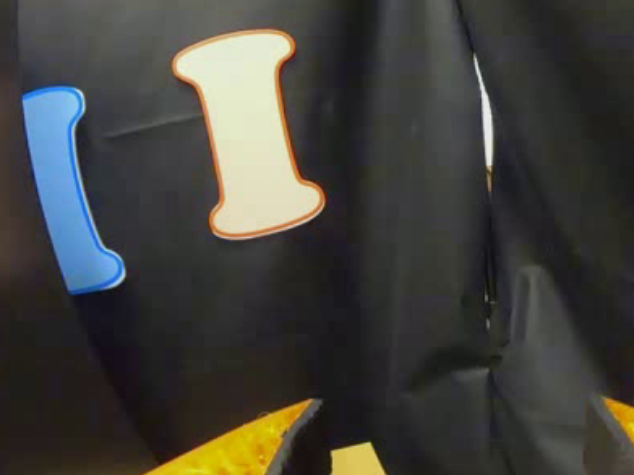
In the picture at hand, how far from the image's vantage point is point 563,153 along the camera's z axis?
1.686 feet

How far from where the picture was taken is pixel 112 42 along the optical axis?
2.060 ft

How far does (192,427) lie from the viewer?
2.449ft

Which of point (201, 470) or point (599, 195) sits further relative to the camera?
point (599, 195)

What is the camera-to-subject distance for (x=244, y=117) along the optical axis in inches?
26.68

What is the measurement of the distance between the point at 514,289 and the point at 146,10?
69.0 cm

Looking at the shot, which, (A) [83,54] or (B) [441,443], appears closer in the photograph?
(A) [83,54]

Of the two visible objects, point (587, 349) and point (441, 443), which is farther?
point (441, 443)

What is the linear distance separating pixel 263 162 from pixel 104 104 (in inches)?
9.38

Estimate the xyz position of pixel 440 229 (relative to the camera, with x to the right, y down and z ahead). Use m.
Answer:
(0.177, -0.012, 0.735)

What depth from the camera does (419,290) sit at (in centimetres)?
75.8

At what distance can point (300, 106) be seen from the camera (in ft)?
2.296

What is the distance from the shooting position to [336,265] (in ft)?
2.480

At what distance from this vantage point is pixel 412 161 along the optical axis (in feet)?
2.380

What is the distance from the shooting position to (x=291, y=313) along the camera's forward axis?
0.753 metres

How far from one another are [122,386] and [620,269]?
67.4 cm

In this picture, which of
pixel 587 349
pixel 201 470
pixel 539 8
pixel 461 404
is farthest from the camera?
pixel 461 404

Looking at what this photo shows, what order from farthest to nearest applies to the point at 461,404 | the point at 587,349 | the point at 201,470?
the point at 461,404
the point at 587,349
the point at 201,470

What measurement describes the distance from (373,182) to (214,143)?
0.235m

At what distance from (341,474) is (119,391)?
341 millimetres

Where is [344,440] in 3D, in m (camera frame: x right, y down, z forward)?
(0.028, 0.385, 0.820)

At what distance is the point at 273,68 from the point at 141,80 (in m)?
0.181

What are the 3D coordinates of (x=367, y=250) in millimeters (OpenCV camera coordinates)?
(73, 22, 761)
